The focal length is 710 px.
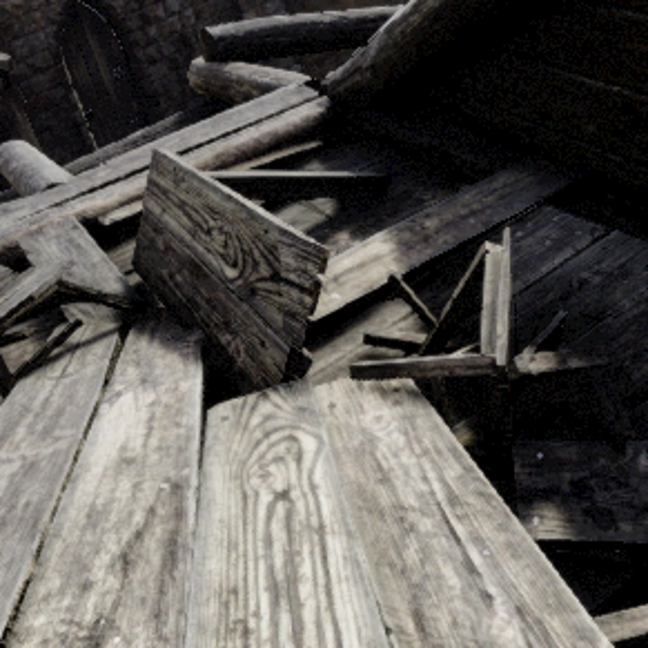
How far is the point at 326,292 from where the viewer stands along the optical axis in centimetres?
334

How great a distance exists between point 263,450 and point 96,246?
8.49 feet

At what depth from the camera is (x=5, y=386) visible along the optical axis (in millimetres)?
2827

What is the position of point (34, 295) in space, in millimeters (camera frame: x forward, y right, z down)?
(2925, -1225, -125)

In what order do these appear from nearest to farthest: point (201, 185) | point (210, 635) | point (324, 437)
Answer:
point (210, 635) < point (324, 437) < point (201, 185)

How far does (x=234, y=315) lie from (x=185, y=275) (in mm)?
578

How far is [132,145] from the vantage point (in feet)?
23.5

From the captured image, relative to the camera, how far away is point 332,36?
7499 millimetres

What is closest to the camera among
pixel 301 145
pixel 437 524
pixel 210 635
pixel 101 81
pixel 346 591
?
pixel 210 635

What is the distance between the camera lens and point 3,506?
1.82m

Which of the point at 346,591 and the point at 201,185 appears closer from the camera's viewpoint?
the point at 346,591

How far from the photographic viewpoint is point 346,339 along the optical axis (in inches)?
125

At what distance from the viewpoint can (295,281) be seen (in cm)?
259

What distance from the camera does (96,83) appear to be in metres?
16.6

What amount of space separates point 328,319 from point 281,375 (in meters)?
0.64

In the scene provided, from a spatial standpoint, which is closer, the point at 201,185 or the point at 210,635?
the point at 210,635

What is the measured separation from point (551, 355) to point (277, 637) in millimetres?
1325

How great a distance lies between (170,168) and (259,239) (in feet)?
3.67

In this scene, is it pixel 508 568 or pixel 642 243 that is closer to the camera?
pixel 508 568

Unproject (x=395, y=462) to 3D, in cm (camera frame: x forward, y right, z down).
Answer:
(199, 19, 37)

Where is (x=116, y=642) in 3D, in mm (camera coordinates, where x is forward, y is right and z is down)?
(1337, -389, 590)

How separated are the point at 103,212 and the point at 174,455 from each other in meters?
2.91

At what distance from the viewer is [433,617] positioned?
143cm
